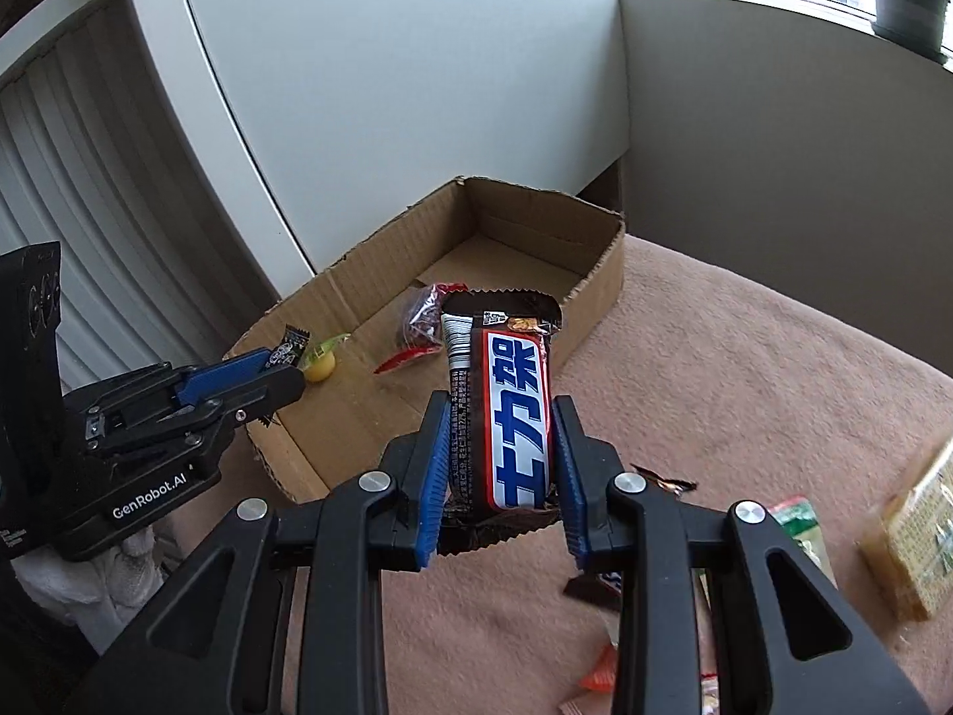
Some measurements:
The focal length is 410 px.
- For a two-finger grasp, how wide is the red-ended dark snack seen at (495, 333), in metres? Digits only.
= 0.027
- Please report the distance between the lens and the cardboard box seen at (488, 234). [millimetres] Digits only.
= 364
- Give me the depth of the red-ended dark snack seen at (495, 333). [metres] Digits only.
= 0.116
